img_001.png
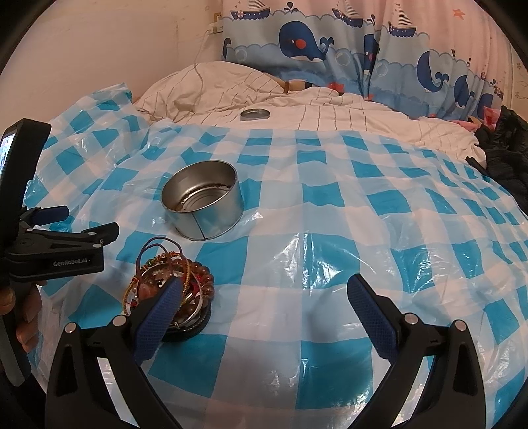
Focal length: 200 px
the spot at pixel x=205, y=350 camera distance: 13.0 centimetres.
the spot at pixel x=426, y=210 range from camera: 22.7 centimetres.
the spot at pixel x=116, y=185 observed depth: 25.9 centimetres.
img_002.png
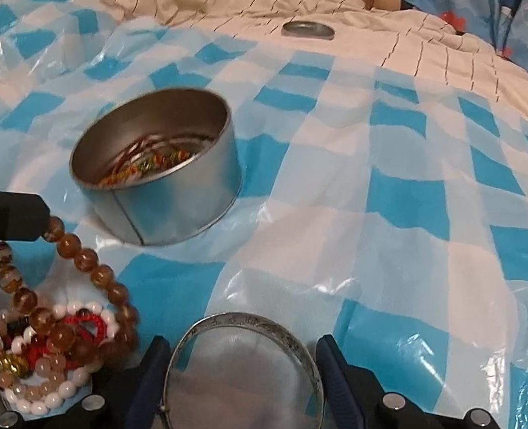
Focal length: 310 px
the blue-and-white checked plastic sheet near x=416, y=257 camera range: 14.6 centimetres.
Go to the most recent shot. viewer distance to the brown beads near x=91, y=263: 12.2 centimetres.
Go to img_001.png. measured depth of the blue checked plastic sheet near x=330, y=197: 25.7 centimetres.
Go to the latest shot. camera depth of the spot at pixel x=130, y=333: 12.2 centimetres.
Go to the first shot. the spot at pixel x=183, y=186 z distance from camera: 27.2 centimetres.
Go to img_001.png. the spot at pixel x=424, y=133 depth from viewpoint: 53.4 centimetres.
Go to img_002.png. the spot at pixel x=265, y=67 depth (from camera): 34.7 centimetres.
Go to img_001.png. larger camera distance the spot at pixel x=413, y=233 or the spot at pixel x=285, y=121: The spot at pixel x=285, y=121.
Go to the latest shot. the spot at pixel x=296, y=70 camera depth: 35.4 centimetres.
